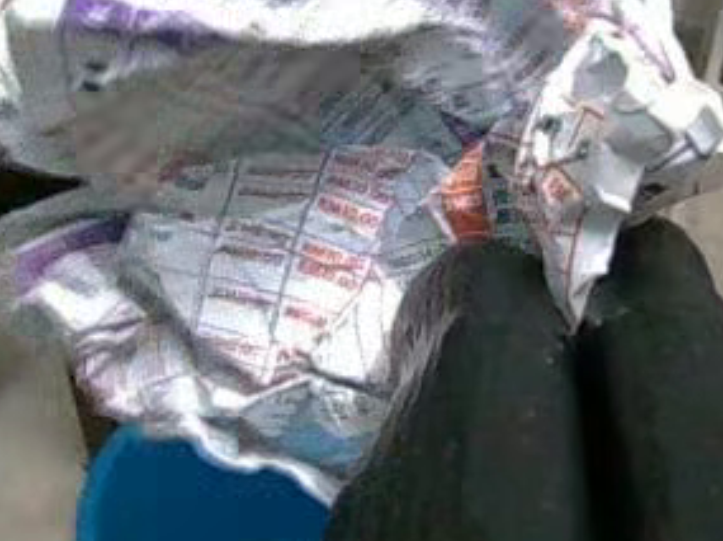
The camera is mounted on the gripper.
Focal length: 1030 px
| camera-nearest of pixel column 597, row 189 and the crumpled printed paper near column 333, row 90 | pixel column 597, row 189 |
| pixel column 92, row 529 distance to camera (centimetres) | 70.8 |
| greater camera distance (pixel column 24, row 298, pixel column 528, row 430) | pixel column 24, row 298 |
